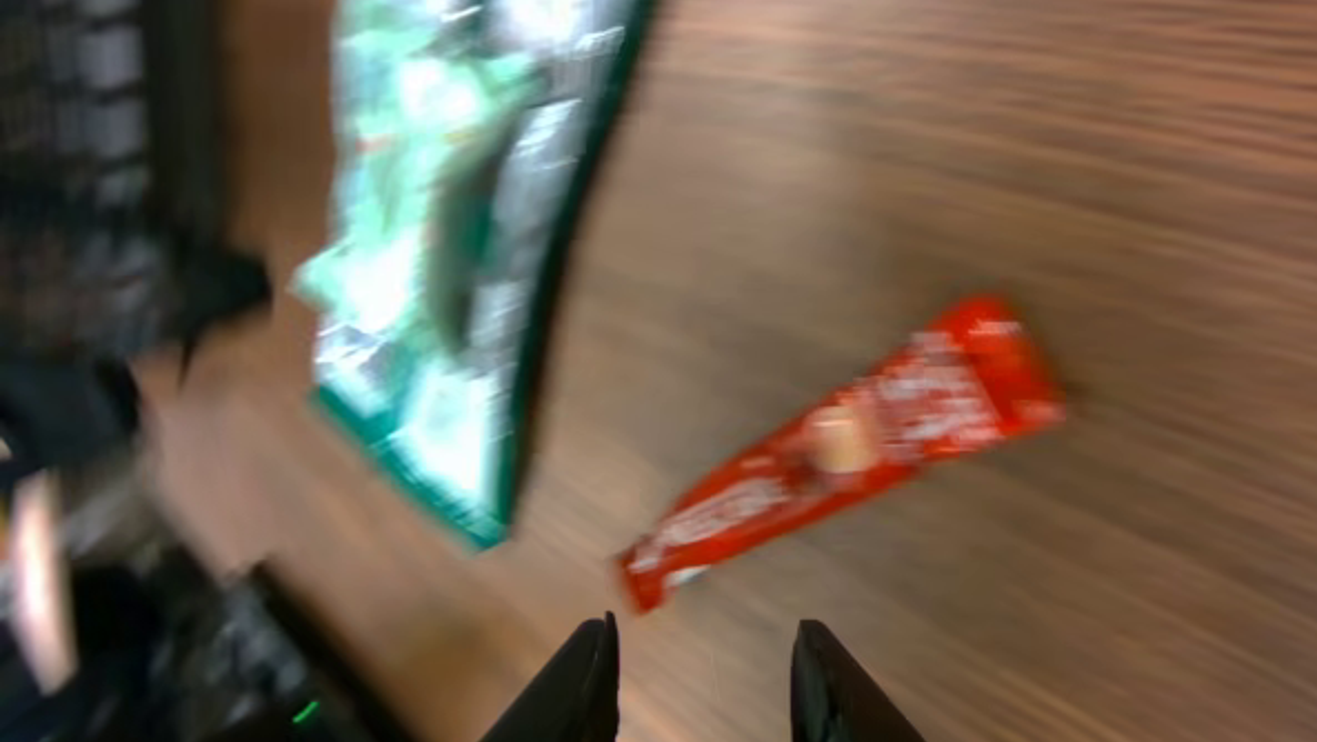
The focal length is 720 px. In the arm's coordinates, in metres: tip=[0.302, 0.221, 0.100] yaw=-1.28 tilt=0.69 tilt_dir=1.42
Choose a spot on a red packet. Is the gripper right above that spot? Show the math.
Red packet: pixel (856, 447)
Going straight down, the gripper lands at: (966, 472)
Offset right in the image ≈ -0.027 m
Offset up in the image ≈ 0.005 m
Image right, in the arm's axes = (cos(yaw), sin(yaw)) = (cos(-1.28), sin(-1.28)) = (0.287, -0.958)
Image up, in the arm's axes = (-sin(yaw), cos(yaw)) = (0.958, 0.287)
Move = offset right * image right + offset up * image up = -0.027 * (0.287, -0.958) + 0.005 * (0.958, 0.287) = (-0.003, 0.027) m
New position = tip + move = (0.302, 0.221) + (-0.003, 0.027) = (0.299, 0.248) m
Distance to move = sqrt((-0.003)^2 + 0.027^2) = 0.027 m
Lined up (within 0.02 m)? 0.027 >= 0.02, so no
